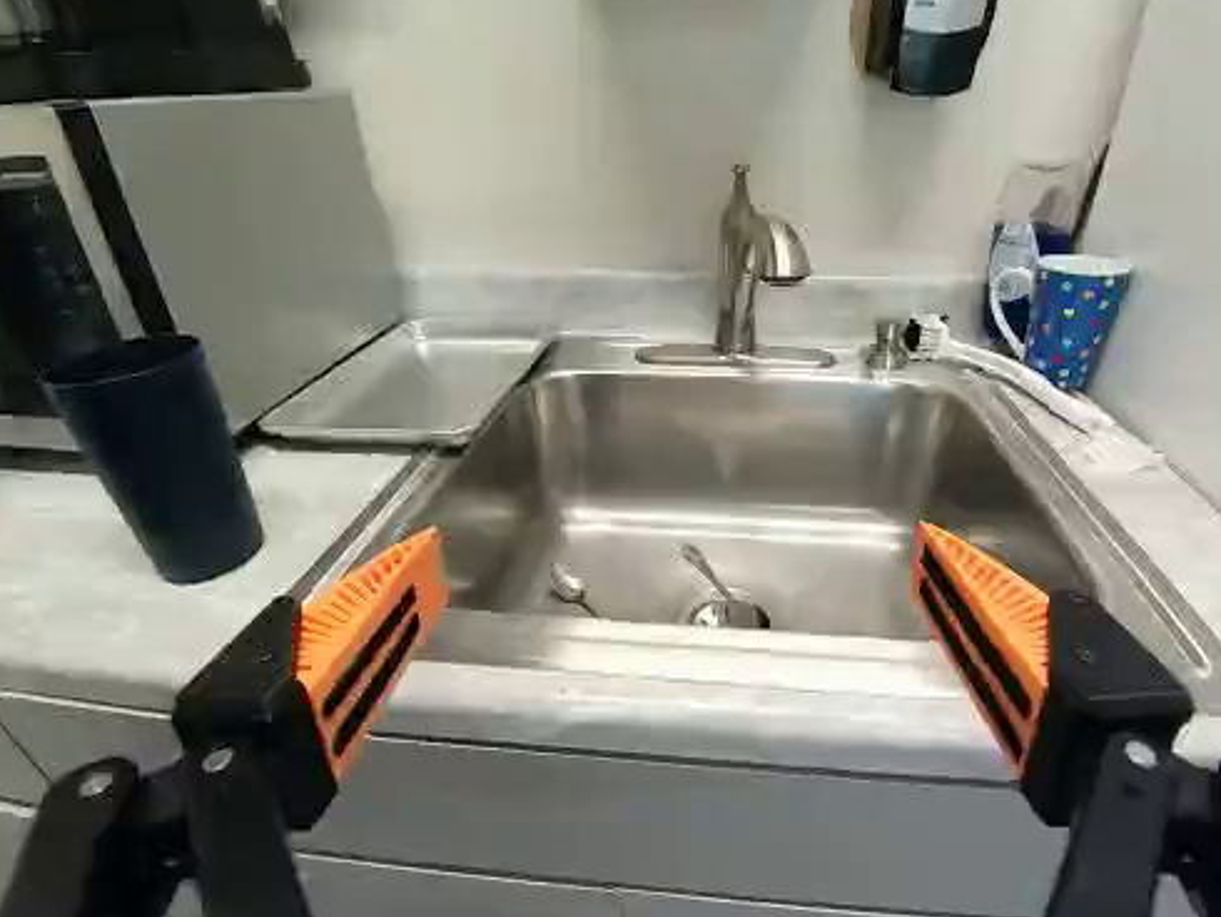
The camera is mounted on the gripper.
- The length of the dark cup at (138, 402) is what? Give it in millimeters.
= 178
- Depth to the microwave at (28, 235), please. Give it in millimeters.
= 447
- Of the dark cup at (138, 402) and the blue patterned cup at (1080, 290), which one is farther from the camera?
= blue patterned cup
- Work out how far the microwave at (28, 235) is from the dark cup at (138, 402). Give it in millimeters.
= 222
